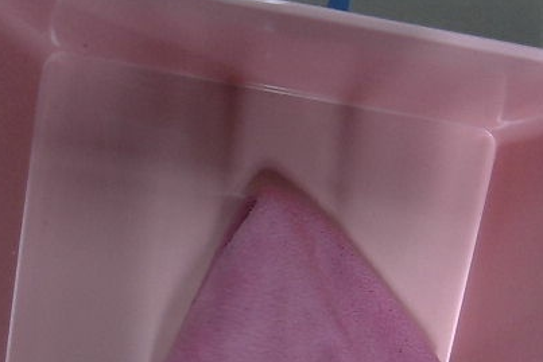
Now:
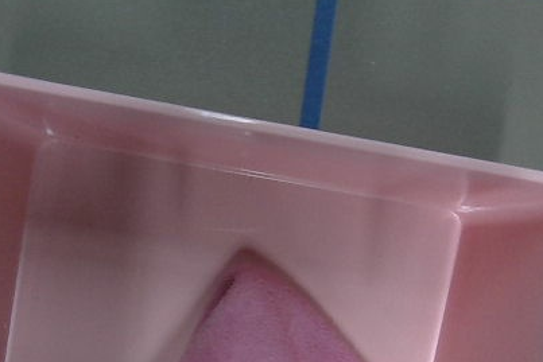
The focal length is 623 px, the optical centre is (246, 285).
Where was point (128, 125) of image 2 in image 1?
[143, 21]
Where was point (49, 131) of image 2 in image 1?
[55, 40]
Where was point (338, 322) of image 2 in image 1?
[364, 249]
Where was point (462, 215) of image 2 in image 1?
[498, 134]
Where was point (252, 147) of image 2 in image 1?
[278, 44]
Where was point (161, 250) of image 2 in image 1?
[176, 173]
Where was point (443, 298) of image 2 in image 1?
[476, 223]
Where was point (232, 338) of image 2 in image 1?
[254, 261]
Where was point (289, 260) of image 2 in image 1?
[312, 183]
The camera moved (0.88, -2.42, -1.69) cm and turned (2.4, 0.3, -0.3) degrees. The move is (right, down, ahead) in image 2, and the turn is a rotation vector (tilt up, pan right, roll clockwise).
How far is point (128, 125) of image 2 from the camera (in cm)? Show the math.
Match in image 1: (143, 21)
Lens distortion: small
Without the rotation = (143, 21) rotated by (-2.4, -0.3, 0.3) degrees = (143, 51)
Shift in y = 51 - 125 = -74 px
Pixels from centre = 51 - 285 = -234 px
Depth = (focal length × move down - pixels from centre × move ahead) / shift = (623 × (-2.42) - (-234) × (-1.69)) / (-74) = (-1507.66 - 395.46) / (-74) = -1903.12 / (-74) = 25.7 cm
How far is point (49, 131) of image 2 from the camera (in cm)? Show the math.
Match in image 1: (55, 40)
Lens distortion: small
Without the rotation = (55, 40) rotated by (-2.4, -0.3, 0.3) degrees = (56, 68)
Shift in y = 68 - 131 = -63 px
Pixels from centre = 68 - 285 = -217 px
Depth = (focal length × move down - pixels from centre × move ahead) / shift = (623 × (-2.42) - (-217) × (-1.69)) / (-63) = (-1507.66 - 366.73) / (-63) = -1874.39 / (-63) = 29.8 cm
